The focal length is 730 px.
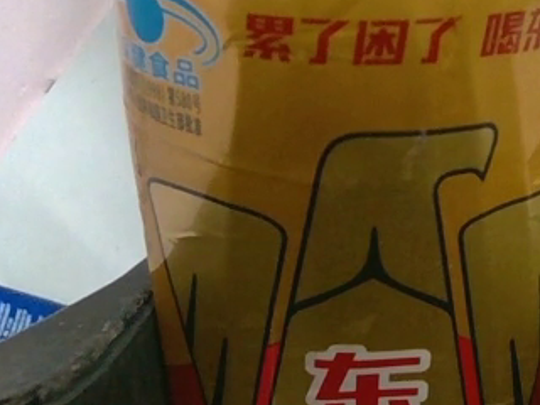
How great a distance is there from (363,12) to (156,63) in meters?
0.024

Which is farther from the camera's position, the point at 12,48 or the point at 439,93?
the point at 12,48

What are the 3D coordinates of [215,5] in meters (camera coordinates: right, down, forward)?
(-0.005, -0.019, 0.070)

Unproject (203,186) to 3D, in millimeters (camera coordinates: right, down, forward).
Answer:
(-7, -2, 82)

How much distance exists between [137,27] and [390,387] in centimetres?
5.1

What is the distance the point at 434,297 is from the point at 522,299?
12 millimetres

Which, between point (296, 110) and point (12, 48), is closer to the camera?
point (296, 110)

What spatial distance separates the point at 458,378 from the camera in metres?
0.087

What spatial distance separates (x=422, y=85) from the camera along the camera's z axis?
70mm

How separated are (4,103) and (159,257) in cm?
66.1

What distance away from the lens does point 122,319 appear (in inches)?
3.81

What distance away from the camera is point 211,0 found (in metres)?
0.070

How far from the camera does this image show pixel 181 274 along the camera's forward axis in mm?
93

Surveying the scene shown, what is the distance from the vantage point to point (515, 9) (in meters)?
0.067

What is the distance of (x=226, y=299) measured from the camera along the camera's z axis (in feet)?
0.291

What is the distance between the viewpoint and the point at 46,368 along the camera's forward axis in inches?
3.20

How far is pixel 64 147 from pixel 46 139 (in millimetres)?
34

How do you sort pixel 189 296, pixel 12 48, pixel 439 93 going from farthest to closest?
pixel 12 48
pixel 189 296
pixel 439 93

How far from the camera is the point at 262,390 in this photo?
88mm

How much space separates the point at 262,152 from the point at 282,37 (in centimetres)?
1.3

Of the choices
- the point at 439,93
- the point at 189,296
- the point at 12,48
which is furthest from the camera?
the point at 12,48

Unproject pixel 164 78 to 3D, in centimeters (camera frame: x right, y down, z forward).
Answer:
(-1.1, -1.3, 7.9)

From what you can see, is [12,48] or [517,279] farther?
[12,48]
